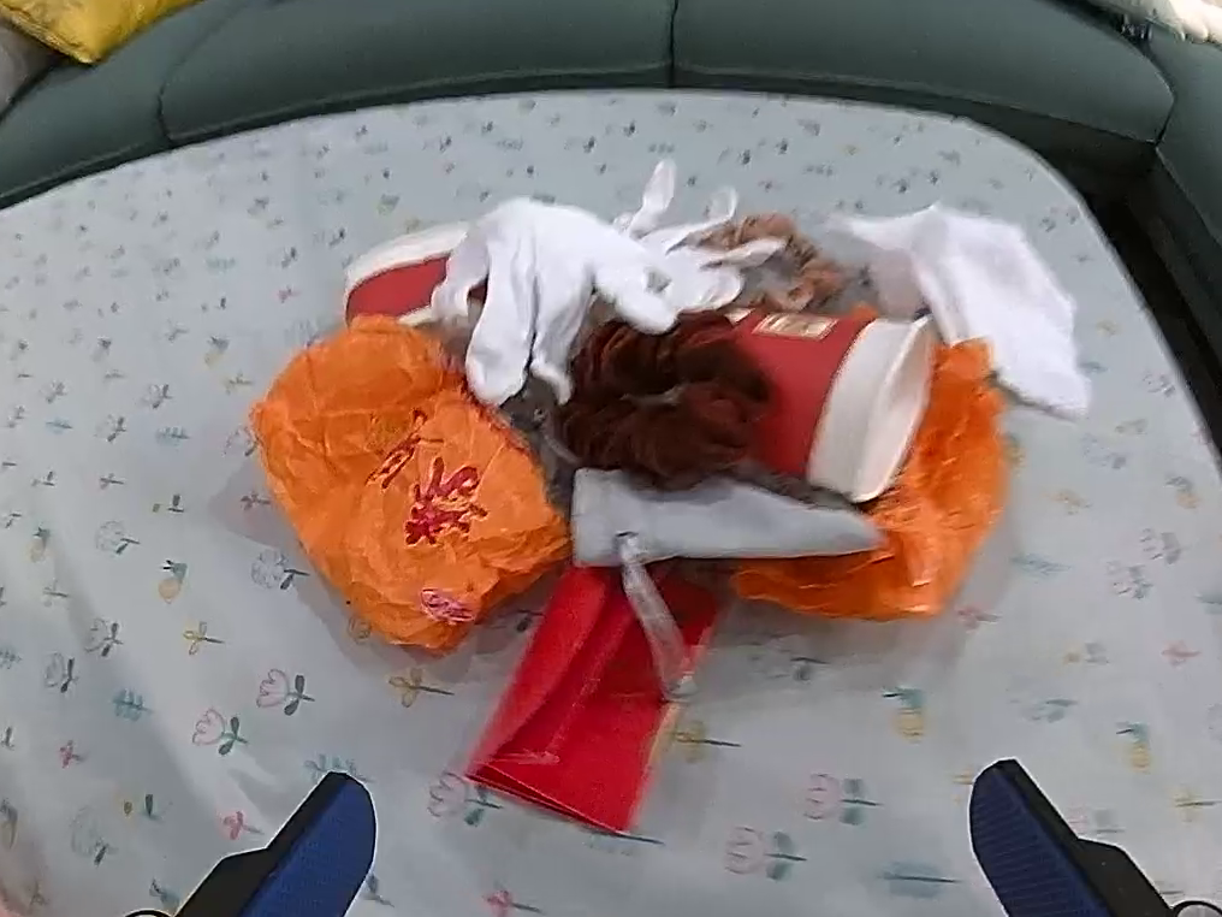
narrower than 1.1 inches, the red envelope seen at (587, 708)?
No.
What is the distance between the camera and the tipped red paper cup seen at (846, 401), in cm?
Close to 24.3 centimeters.
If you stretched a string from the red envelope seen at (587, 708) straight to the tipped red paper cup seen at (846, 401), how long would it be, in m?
Roughly 0.134 meters in a straight line.
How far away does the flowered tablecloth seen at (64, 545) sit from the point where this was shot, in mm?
The flowered tablecloth seen at (64, 545) sits about 266 millimeters away.
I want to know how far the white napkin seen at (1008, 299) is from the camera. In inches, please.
It's roughly 12.8 inches from the lens.
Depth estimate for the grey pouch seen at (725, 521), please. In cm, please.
23.9 centimeters from the camera.
